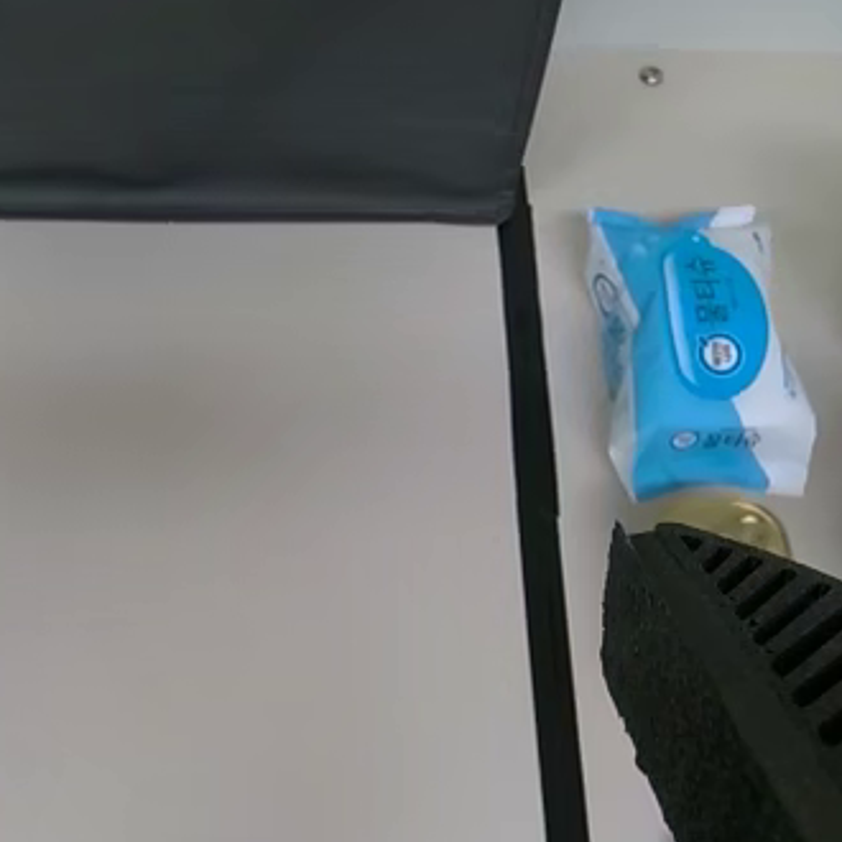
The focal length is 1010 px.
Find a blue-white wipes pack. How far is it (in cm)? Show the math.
Pixel: (708, 396)
Endpoints: (605, 363), (780, 342)
Apparent size = sqrt((780 - 605)**2 + (363 - 342)**2) = 176 px
Actual size ~ 7.7 cm
Distance from the camera = focal length * actual size / apparent size = 1010 * 7.7 / 176 = 44.2 cm
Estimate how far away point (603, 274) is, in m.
0.484
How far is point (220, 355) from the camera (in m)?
0.496
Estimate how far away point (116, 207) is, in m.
0.521
